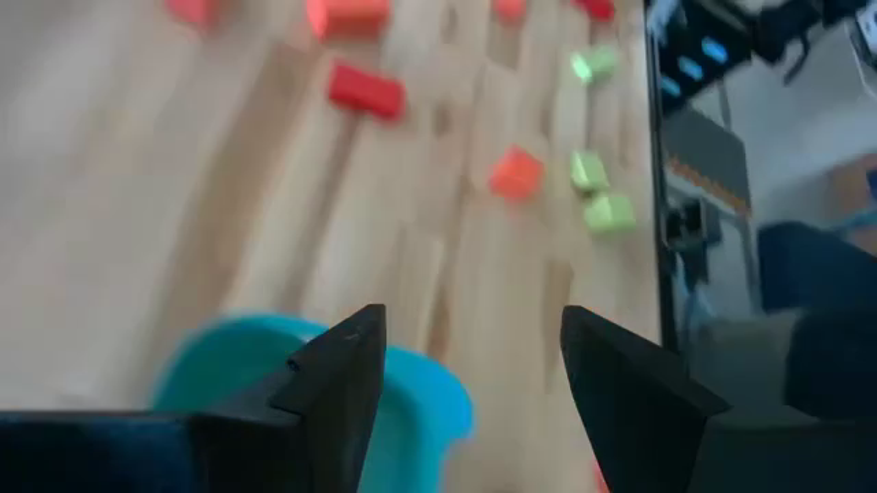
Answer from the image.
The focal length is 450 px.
Operator: Which way, left or right, is the correct direction to pan the camera to centre the green cube at (x=610, y=217)? Format: JSON
Robot: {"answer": "right"}
Operator: Does the left half of the photo contain less or more of the green cube at (x=610, y=217) than the right half? Format: JSON
Robot: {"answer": "less"}
Operator: Someone who gets it right says the orange block at (x=515, y=178) is on which side of the gripper in the camera view, left or right? Format: JSON
Robot: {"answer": "right"}
